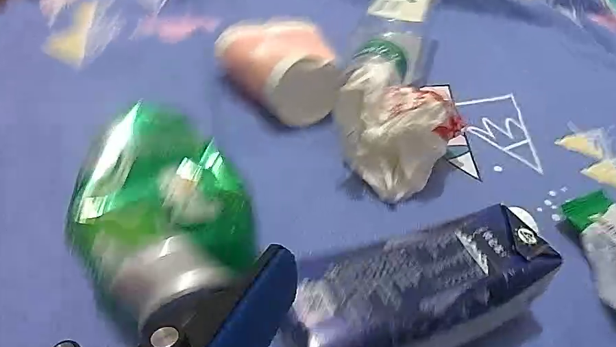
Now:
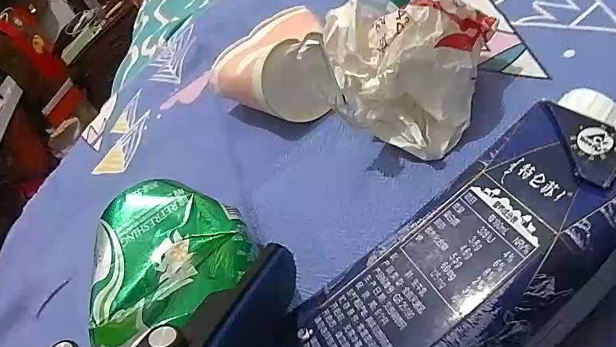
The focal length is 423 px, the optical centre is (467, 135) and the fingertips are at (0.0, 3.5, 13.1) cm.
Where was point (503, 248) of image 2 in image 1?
[468, 269]
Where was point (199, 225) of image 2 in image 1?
[211, 176]
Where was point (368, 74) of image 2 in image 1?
[374, 123]
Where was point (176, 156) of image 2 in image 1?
[145, 82]
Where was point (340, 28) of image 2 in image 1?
[371, 81]
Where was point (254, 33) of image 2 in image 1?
[270, 24]
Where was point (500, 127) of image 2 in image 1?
[439, 199]
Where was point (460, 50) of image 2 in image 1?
[442, 139]
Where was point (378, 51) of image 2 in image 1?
[390, 112]
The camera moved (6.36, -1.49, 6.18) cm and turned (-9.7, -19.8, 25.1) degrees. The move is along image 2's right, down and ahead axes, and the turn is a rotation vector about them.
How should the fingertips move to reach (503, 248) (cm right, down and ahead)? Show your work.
In image 1: (468, 269)
Lens distortion: small
Without the rotation = (468, 269) rotated by (9.7, 19.8, -25.1) degrees = (659, 156)
Disparity in x = 659 - 503 = 156 px
Pixels from centre = 659 - 467 = 192 px
Depth = (focal length * move right - pixels from centre * move ahead) / disparity = (423 * 6.36 - 192 * 6.18) / 156 = (2690.28 - 1186.56) / 156 = 1503.72 / 156 = 9.6 cm
Right of the camera = (x - centre x) * depth / focal length = (503 - 467) * 9.6 / 423 = 0.8 cm
Down from the camera = (y - centre y) * depth / focal length = (248 - 135) * 9.6 / 423 = 2.6 cm
From the fingertips = (right, down, depth) - fingertips = (0.8, 2.6, 9.6) - (0.0, 3.5, 13.1) = (0.8, -0.9, -3.5) cm
Would closing now pinch that exact spot? maybe
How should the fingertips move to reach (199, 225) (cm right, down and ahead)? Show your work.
In image 1: (211, 176)
Lens distortion: too large to triangulate
Depth ≈ 13.9 cm
Right of the camera ≈ -10.6 cm
Down from the camera ≈ 3.5 cm
From the fingertips = (right, down, depth) - fingertips = (-10.6, 3.5, 13.9) - (0.0, 3.5, 13.1) = (-10.6, 0.0, 0.8) cm
Would closing now pinch that exact spot? no
